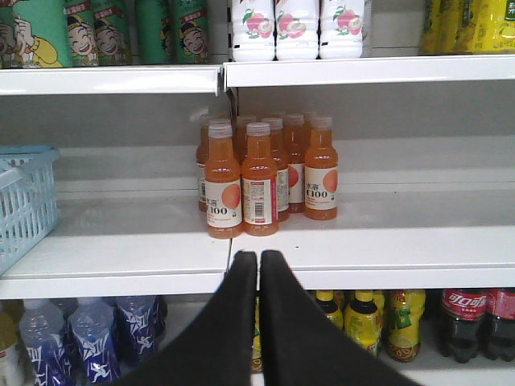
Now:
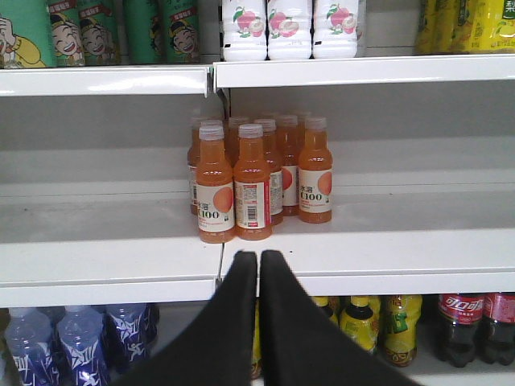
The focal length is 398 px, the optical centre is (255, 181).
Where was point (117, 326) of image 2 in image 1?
[127, 320]
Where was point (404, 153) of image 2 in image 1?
[409, 152]
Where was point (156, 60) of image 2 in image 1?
[166, 60]
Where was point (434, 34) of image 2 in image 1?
[438, 35]
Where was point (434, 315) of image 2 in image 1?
[438, 311]
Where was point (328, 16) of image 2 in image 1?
[335, 18]
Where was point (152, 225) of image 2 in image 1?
[161, 221]
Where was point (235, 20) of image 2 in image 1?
[244, 22]
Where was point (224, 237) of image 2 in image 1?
[231, 233]
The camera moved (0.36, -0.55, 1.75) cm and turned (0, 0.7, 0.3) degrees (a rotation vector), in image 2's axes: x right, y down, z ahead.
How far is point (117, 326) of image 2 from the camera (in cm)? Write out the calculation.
Match in image 1: (127, 320)
Lens distortion: small
With the camera's turn undone = (127, 320) rotated by (0, -0.7, -0.3) degrees = (122, 321)
Disparity in x = 122 − 117 = 5 px, too small to triangulate
Estimated depth ≈ 75.0 cm
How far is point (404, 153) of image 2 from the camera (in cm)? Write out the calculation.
Match in image 1: (409, 152)
Lens distortion: small
With the camera's turn undone = (409, 152) rotated by (0, -0.7, -0.3) degrees = (403, 151)
Disparity in y = 151 − 153 = -2 px, too small to triangulate
Estimated depth ≈ 87.4 cm
